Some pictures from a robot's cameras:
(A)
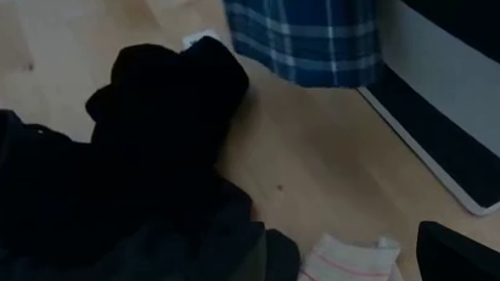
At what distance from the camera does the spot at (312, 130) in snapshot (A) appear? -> The spot at (312, 130) in snapshot (A) lies at roughly 0.355 meters from the camera.
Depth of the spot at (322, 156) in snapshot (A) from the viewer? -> By my estimate, the spot at (322, 156) in snapshot (A) is 0.338 meters from the camera.
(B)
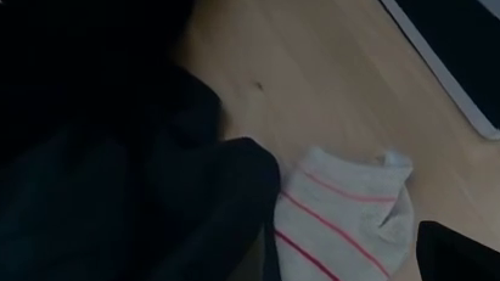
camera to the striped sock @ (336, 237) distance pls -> The striped sock @ (336, 237) is at a depth of 0.207 meters.
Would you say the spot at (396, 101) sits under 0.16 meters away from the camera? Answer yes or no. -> No
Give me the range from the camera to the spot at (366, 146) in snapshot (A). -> By my estimate, the spot at (366, 146) in snapshot (A) is 0.339 meters from the camera.
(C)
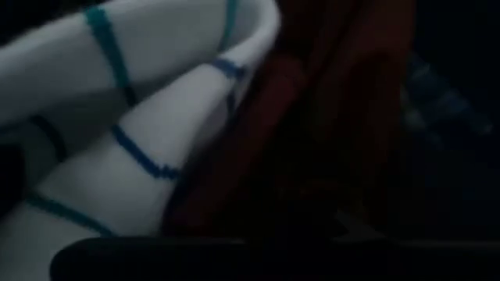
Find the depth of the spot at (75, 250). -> From the viewpoint of this photo, the spot at (75, 250) is 0.036 meters away.
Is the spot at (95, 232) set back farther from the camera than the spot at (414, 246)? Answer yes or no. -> Yes
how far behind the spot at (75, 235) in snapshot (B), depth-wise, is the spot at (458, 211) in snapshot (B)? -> The depth of the spot at (458, 211) in snapshot (B) exceeds that of the spot at (75, 235) in snapshot (B) by 0.043 meters.
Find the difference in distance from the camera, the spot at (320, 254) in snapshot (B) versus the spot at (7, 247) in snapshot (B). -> Compared with the spot at (7, 247) in snapshot (B), the spot at (320, 254) in snapshot (B) is farther from the lens by 0.048 meters.
